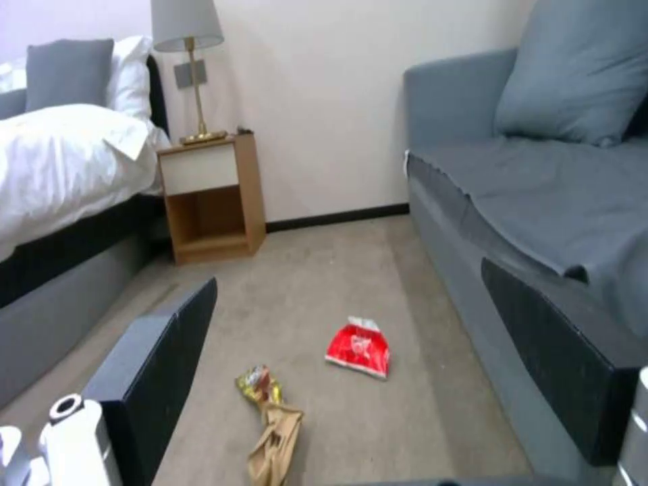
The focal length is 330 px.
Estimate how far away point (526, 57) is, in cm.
131.7
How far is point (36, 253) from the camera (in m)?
1.003
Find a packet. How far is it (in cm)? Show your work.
Position in the image: (360, 348)
Edges: (334, 335), (390, 354)
Size in pixels = √((390 - 334)² + (354 - 335)²) = 59 px
True size ≈ 15.0 cm
Distance from the camera = focal length · true size / size in pixels = 330 · 15.0 / 59 = 83.9 cm
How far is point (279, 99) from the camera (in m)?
1.789
